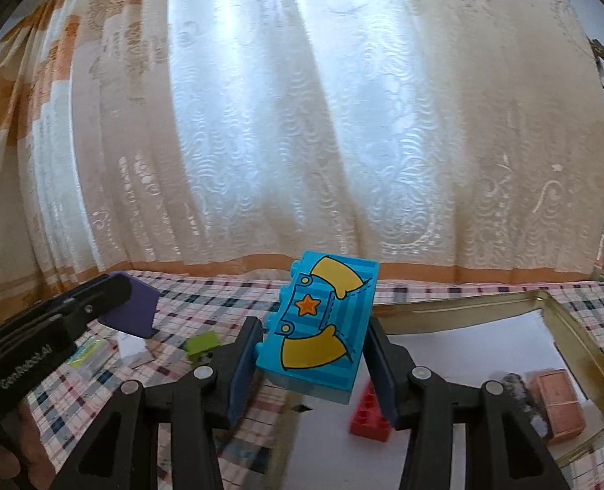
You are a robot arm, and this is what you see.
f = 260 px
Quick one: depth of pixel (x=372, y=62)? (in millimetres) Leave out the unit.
258
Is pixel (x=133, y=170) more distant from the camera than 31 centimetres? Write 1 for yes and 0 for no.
1
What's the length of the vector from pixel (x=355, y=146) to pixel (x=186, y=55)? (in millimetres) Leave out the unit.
339
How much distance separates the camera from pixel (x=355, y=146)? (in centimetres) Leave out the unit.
32.7
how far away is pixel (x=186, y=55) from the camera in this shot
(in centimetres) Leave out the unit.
32.5
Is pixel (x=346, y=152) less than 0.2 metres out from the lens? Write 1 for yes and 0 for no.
0
